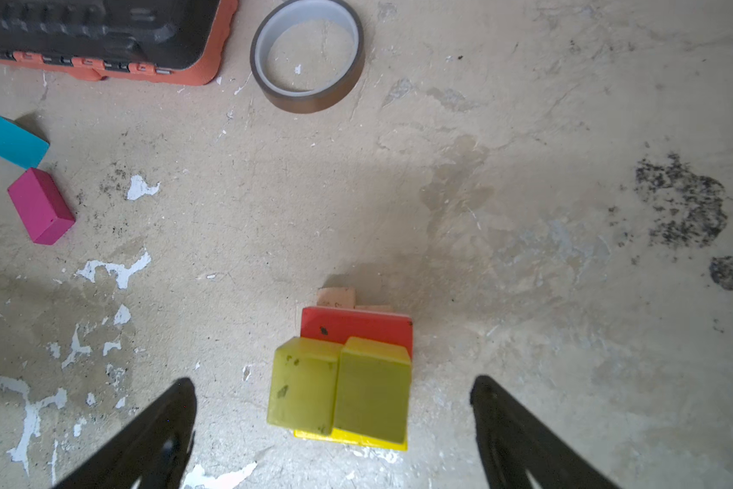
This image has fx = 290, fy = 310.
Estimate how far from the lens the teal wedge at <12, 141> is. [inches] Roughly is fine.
10
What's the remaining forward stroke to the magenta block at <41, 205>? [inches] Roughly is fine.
6
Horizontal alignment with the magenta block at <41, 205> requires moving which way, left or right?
left
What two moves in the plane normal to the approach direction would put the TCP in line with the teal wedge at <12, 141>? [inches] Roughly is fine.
left 11, up 1
